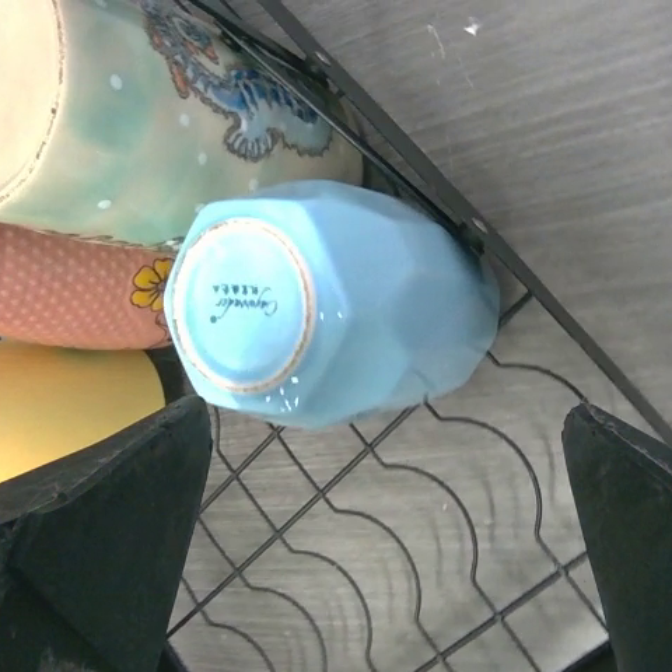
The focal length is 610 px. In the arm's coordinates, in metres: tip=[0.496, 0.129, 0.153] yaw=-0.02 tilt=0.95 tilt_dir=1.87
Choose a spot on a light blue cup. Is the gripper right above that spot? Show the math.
Light blue cup: pixel (332, 301)
Going straight down, the gripper lands at: (498, 388)
Offset right in the picture ≈ -0.014 m
Offset up in the picture ≈ 0.029 m
Picture right, in the arm's axes = (cos(yaw), sin(yaw)) = (cos(-0.02), sin(-0.02)) = (1.000, -0.020)
Picture up, in the arm's axes = (-sin(yaw), cos(yaw)) = (0.020, 1.000)
Move = offset right × picture right + offset up × picture up = -0.014 × (1.000, -0.020) + 0.029 × (0.020, 1.000) = (-0.013, 0.029) m
Goal = tip + move = (0.496, 0.129) + (-0.013, 0.029) = (0.483, 0.158) m
Length of the move = √((-0.013)² + 0.029²) = 0.032 m
Lined up (within 0.02 m)? 0.032 ≥ 0.02, so no
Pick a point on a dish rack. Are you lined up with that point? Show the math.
Dish rack: pixel (368, 626)
Going straight down, the gripper lands at: (498, 388)
Offset right in the picture ≈ -0.064 m
Offset up in the picture ≈ -0.115 m
Picture right, in the arm's axes = (cos(yaw), sin(yaw)) = (cos(-0.02), sin(-0.02)) = (1.000, -0.020)
Picture up, in the arm's axes = (-sin(yaw), cos(yaw)) = (0.020, 1.000)
Move = offset right × picture right + offset up × picture up = -0.064 × (1.000, -0.020) + (-0.115) × (0.020, 1.000) = (-0.066, -0.114) m
Goal = tip + move = (0.496, 0.129) + (-0.066, -0.114) = (0.430, 0.015) m
Length of the move = √((-0.066)² + (-0.114)²) = 0.132 m
Lined up (within 0.02 m)? 0.132 ≥ 0.02, so no
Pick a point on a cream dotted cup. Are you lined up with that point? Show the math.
Cream dotted cup: pixel (84, 115)
Going straight down, the gripper lands at: (498, 388)
Offset right in the picture ≈ -0.070 m
Offset up in the picture ≈ 0.076 m
Picture right, in the arm's axes = (cos(yaw), sin(yaw)) = (cos(-0.02), sin(-0.02)) = (1.000, -0.020)
Picture up, in the arm's axes = (-sin(yaw), cos(yaw)) = (0.020, 1.000)
Move = offset right × picture right + offset up × picture up = -0.070 × (1.000, -0.020) + 0.076 × (0.020, 1.000) = (-0.068, 0.077) m
Goal = tip + move = (0.496, 0.129) + (-0.068, 0.077) = (0.428, 0.206) m
Length of the move = √((-0.068)² + 0.077²) = 0.103 m
Lined up (within 0.02 m)? 0.103 ≥ 0.02, so no
